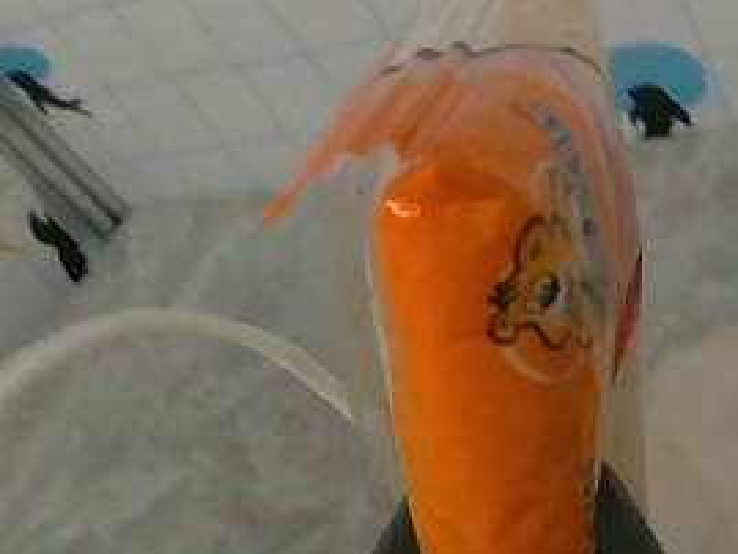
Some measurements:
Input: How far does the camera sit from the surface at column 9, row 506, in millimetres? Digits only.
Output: 799
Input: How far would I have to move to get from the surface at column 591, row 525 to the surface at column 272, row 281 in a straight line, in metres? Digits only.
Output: 0.730
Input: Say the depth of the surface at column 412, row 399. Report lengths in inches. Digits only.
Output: 2.7
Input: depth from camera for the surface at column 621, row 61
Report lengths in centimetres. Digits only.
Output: 65.7
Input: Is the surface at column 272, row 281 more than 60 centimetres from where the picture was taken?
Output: yes
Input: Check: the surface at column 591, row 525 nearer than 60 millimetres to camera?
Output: no
